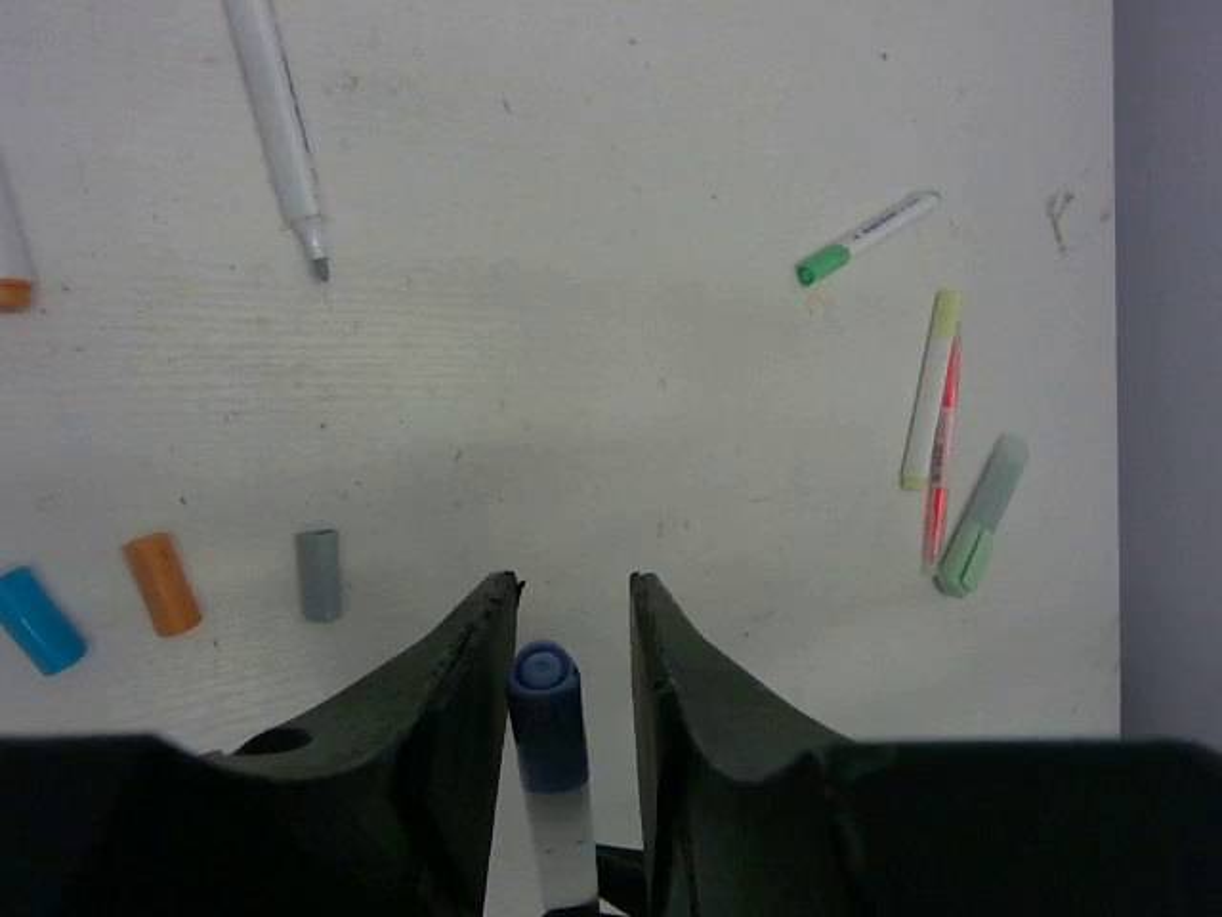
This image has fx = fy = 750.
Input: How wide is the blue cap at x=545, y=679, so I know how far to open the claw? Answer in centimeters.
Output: About 1.3 centimeters across.
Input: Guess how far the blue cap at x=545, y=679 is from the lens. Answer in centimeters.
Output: The depth is 13.3 centimeters.
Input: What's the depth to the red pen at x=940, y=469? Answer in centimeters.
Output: Approximately 44.9 centimeters.
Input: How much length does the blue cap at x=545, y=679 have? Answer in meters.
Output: 0.030 meters, roughly.
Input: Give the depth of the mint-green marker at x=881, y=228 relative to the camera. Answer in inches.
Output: The mint-green marker at x=881, y=228 sits about 16.1 inches away.
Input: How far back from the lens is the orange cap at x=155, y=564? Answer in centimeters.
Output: I'd estimate 22.0 centimeters.
